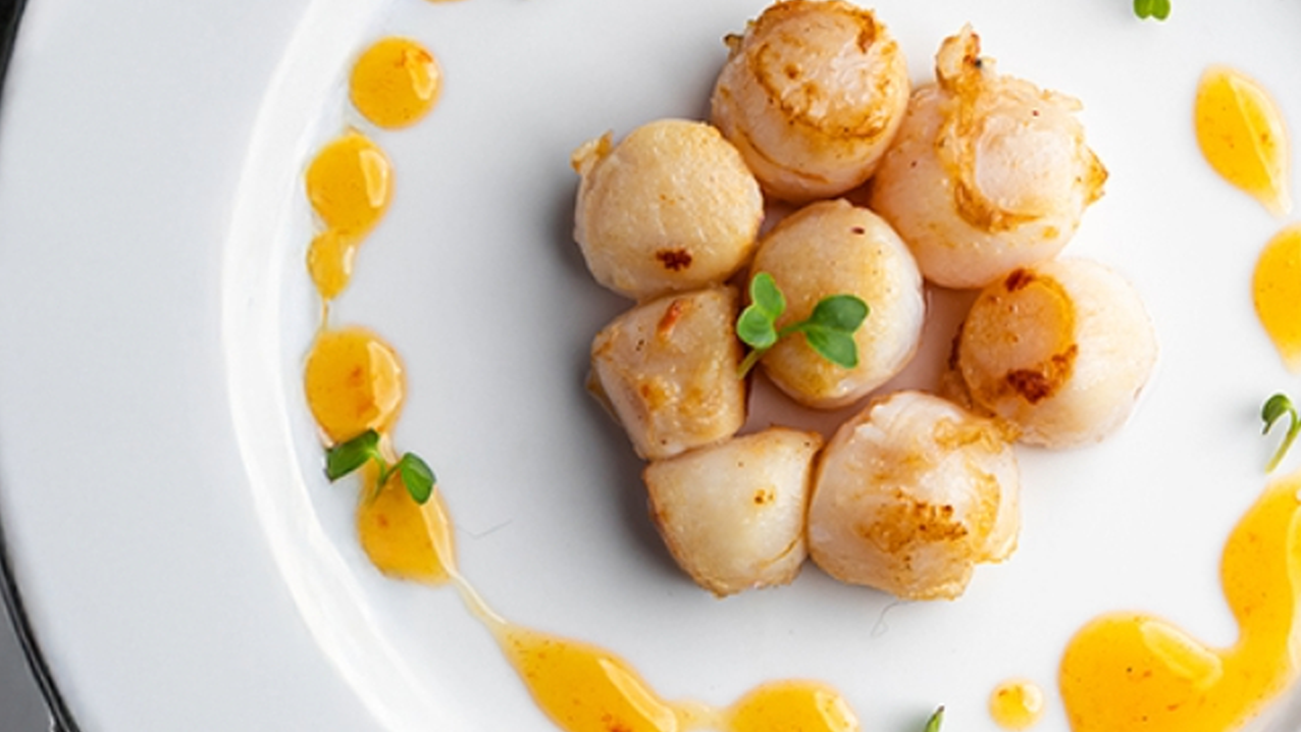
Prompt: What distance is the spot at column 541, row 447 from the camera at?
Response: roughly 420 mm

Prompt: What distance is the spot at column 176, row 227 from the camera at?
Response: roughly 411 mm

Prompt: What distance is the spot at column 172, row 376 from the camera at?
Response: roughly 409 mm

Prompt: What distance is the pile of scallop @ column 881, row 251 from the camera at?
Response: roughly 399 mm

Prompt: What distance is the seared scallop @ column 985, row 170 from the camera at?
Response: roughly 399 mm

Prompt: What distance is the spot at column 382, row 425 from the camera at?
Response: roughly 420 mm

